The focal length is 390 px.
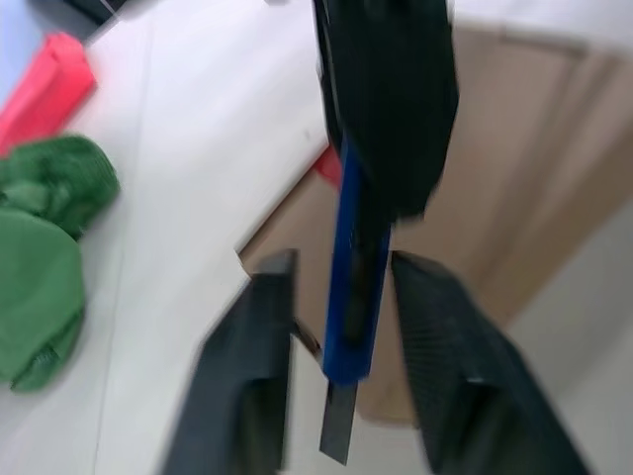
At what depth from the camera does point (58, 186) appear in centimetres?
36.8

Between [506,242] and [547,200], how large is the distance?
0.067 ft

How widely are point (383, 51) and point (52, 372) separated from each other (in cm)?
39.1

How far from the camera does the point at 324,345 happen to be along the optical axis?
109 millimetres

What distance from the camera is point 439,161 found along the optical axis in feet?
0.29

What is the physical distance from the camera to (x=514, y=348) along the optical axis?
0.07m

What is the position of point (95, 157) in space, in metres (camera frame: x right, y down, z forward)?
(-0.220, -0.083, 0.389)

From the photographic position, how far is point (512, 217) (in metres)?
0.13

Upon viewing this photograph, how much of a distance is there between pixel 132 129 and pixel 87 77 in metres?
0.19

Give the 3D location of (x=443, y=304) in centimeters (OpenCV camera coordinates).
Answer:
(2.4, 1.2, 7.4)

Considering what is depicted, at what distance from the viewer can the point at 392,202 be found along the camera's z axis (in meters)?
0.09

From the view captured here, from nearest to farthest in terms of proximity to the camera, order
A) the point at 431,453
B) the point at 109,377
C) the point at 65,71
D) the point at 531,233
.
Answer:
1. the point at 431,453
2. the point at 531,233
3. the point at 109,377
4. the point at 65,71

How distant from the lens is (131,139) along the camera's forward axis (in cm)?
45.9

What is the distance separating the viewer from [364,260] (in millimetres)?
96

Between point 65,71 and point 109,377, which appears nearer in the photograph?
point 109,377

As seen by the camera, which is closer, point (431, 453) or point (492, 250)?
point (431, 453)

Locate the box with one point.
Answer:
(494,198)

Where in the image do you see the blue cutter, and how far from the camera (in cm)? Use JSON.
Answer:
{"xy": [354, 287], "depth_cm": 9.9}

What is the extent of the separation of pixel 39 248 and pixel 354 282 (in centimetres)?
30.3
